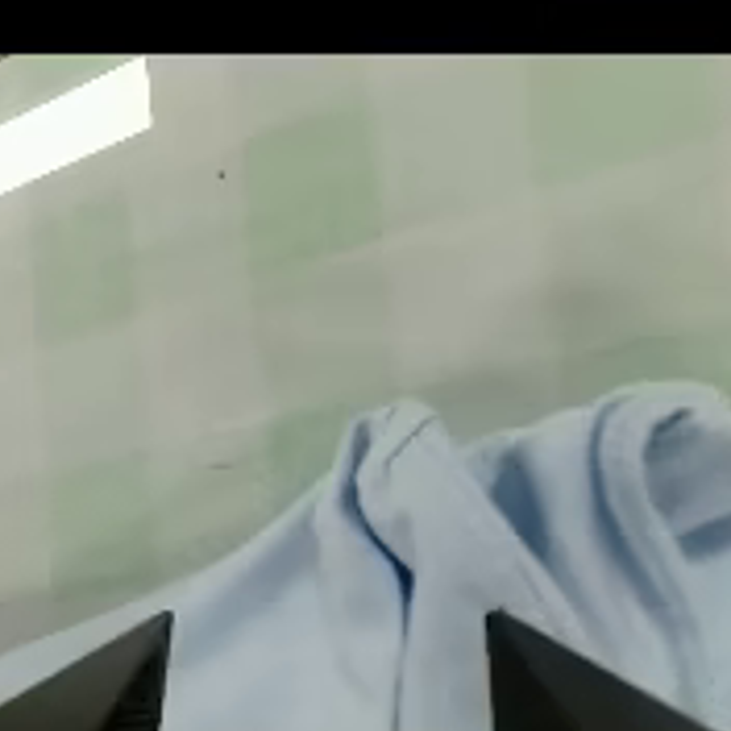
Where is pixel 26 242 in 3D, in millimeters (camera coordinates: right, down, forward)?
(-107, -39, 300)

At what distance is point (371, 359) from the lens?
244 millimetres

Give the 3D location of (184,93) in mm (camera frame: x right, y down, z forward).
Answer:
(-52, -78, 279)

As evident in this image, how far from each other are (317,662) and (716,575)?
0.10 metres

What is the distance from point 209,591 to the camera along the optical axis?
25.3cm

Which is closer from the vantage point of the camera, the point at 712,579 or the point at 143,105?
the point at 712,579

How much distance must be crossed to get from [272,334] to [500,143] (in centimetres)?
7.6

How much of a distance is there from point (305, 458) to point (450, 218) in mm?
71

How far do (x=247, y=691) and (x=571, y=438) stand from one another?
109 mm

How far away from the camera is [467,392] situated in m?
0.23

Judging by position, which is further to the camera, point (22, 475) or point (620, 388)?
point (22, 475)

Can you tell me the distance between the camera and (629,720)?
0.14 meters

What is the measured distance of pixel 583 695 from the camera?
0.15 meters

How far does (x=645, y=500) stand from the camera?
20.6 cm

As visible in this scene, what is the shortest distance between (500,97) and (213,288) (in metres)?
0.09

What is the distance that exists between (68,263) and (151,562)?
9.6 cm

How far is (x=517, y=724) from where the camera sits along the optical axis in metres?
0.17

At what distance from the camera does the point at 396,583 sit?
22.9 centimetres

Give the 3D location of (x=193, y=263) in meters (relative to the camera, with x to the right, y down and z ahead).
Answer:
(-0.049, -0.029, 0.272)

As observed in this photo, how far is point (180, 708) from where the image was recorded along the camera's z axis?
0.824 ft
